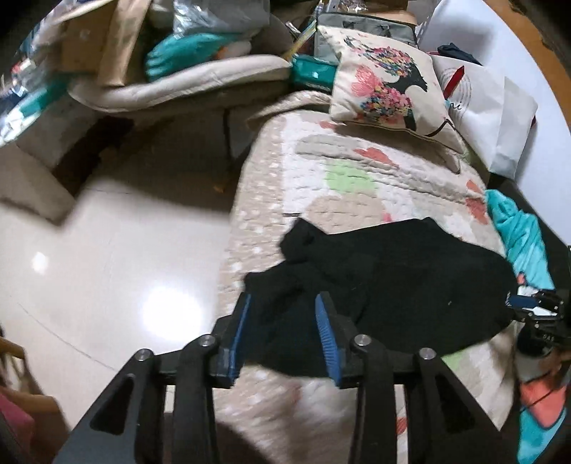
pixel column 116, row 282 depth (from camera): 50.5 centimeters
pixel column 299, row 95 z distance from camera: 45.9 centimeters
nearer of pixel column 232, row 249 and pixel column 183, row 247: pixel column 232, row 249
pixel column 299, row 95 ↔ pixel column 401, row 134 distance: 28.5 centimeters
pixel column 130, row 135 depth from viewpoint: 86.1 centimeters
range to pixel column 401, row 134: 47.4 centimeters
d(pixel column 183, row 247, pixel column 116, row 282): 25.0 centimeters
